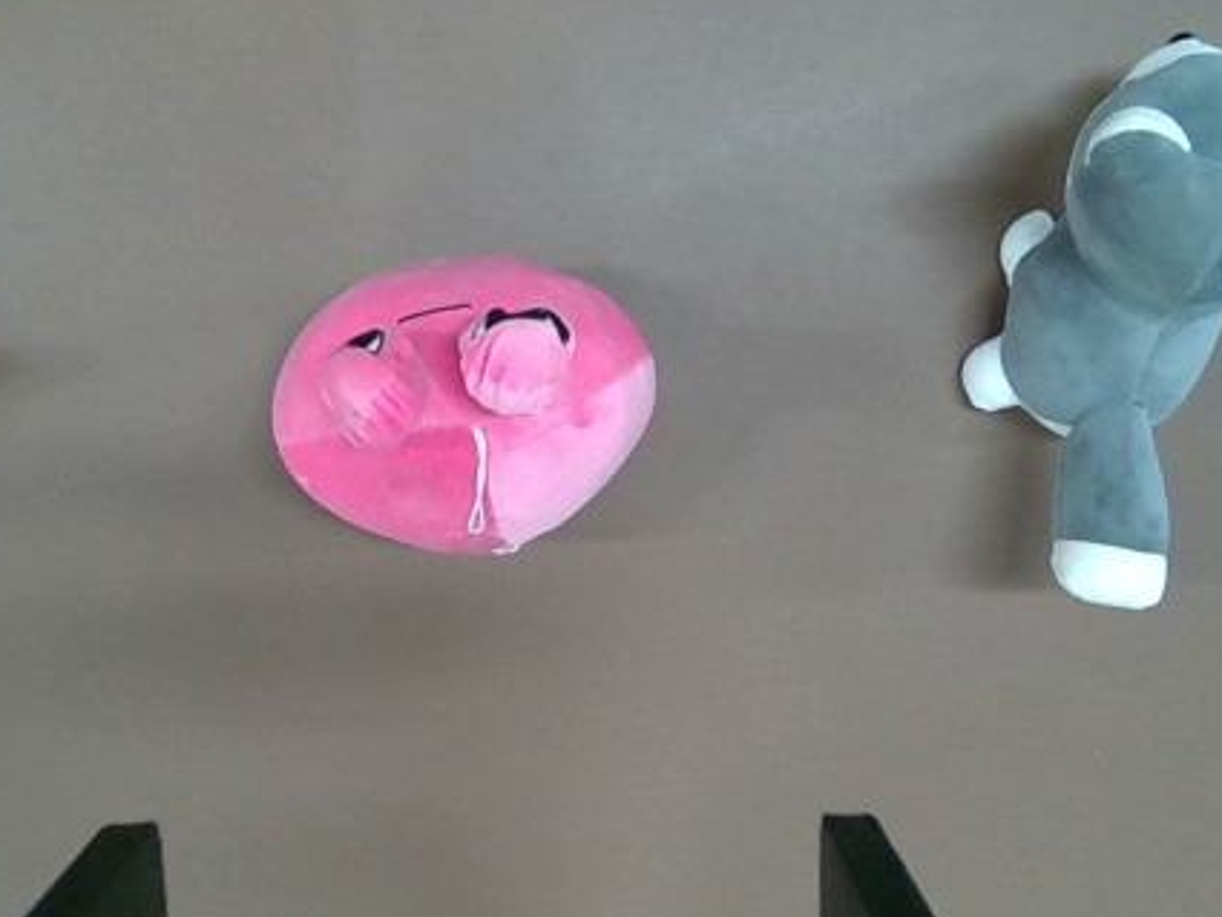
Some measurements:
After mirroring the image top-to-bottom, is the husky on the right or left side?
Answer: Right
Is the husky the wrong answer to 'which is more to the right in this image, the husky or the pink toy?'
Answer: No
